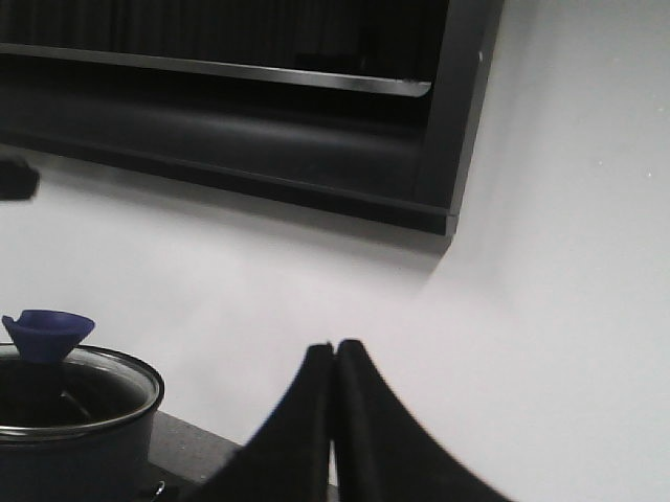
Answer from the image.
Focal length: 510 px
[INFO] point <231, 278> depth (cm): 63.5
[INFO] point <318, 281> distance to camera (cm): 59.0
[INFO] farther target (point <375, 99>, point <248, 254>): point <248, 254>
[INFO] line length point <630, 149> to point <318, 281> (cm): 33.7
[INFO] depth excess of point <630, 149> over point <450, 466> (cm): 39.8
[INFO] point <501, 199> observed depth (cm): 50.7
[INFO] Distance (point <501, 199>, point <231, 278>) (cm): 33.2
